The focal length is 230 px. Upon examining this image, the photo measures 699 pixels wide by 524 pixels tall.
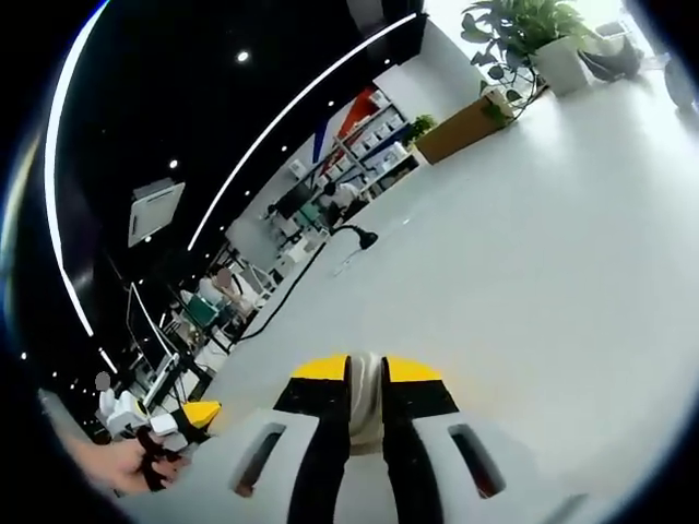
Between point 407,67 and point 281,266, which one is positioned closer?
point 281,266

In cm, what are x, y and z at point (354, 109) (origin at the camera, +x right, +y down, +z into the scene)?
(-12.5, -339.6, 460.1)

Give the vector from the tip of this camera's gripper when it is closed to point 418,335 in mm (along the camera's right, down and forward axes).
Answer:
(29, -1, 19)

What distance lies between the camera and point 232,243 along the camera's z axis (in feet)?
16.526

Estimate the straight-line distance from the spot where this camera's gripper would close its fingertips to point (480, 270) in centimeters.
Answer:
9.0

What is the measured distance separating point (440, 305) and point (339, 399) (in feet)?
0.352

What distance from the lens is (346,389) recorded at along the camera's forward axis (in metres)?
0.079

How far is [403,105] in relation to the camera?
4349 mm

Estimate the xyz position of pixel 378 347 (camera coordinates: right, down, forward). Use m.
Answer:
(0.014, 0.071, 0.168)

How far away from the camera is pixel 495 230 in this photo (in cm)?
16.9

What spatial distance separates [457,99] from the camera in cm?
380.7

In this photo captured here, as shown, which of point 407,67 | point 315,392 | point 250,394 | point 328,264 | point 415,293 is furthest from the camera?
point 407,67

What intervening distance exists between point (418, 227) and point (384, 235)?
99 millimetres

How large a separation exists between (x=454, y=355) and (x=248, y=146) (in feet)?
14.686

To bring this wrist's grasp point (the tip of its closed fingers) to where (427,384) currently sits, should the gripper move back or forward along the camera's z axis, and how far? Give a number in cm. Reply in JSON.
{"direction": "back", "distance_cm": 4.9}

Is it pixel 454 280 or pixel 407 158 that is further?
pixel 407 158

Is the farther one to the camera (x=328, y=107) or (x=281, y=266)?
(x=328, y=107)

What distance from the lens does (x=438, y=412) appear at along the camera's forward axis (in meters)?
0.061

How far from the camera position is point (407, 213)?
1.332 feet

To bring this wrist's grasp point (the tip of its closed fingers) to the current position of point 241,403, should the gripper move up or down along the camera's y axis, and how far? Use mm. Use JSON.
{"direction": "down", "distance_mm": 161}

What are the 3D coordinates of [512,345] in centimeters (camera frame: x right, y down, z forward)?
(7.4, 4.3, 8.7)

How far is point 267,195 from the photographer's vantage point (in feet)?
17.512

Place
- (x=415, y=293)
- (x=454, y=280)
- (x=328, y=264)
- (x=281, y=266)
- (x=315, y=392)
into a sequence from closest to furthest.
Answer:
1. (x=315, y=392)
2. (x=454, y=280)
3. (x=415, y=293)
4. (x=328, y=264)
5. (x=281, y=266)

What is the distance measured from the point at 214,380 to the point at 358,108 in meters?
5.569

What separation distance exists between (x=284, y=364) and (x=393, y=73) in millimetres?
5871

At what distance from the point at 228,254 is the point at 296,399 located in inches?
229.87

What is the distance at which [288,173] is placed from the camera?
17.366 ft
